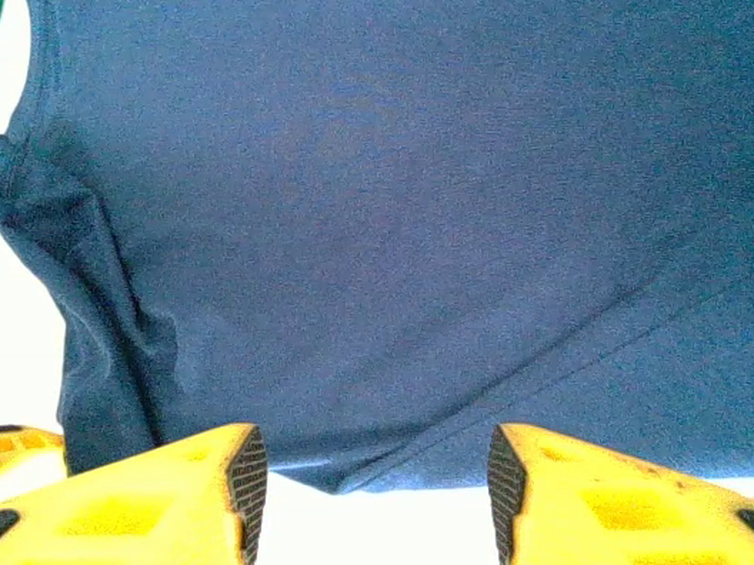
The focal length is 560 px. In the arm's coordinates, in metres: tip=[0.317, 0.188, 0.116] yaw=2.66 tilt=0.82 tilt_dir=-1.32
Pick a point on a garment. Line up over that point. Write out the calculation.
Garment: pixel (376, 177)
Where the gripper would land: (561, 385)
Error right in the picture ≈ -0.070 m
Error up in the picture ≈ 0.076 m
Picture right, in the arm's axes = (cos(yaw), sin(yaw)) = (cos(2.66), sin(2.66)) = (-0.886, 0.463)
Picture up, in the arm's axes = (-sin(yaw), cos(yaw)) = (-0.463, -0.886)
Move = error right × picture right + error up × picture up = -0.070 × (-0.886, 0.463) + 0.076 × (-0.463, -0.886) = (0.027, -0.100) m
Goal = tip + move = (0.317, 0.188) + (0.027, -0.100) = (0.344, 0.088) m
Distance to move = √(0.027² + (-0.100)²) = 0.104 m
Lined up already (within 0.02 m)? 0.104 ≥ 0.02, so no
